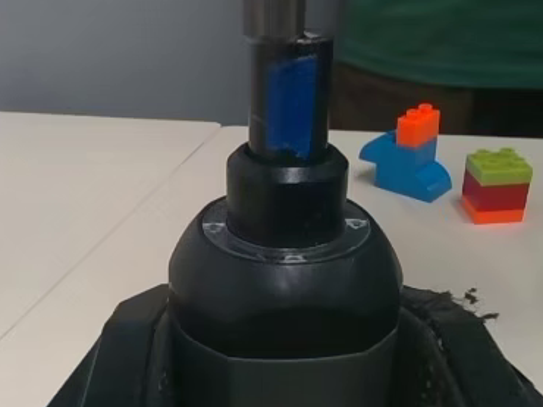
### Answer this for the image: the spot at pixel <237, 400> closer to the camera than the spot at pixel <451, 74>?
yep

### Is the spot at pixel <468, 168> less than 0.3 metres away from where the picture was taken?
nope

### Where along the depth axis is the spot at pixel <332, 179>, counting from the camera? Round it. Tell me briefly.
Its depth is about 0.07 metres.

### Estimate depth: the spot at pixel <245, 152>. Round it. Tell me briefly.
Around 0.08 metres.

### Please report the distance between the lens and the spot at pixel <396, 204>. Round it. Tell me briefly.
The camera is 0.41 metres from the spot at pixel <396, 204>.

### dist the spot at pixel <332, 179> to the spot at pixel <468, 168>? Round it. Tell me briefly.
It comes to 0.34 metres.

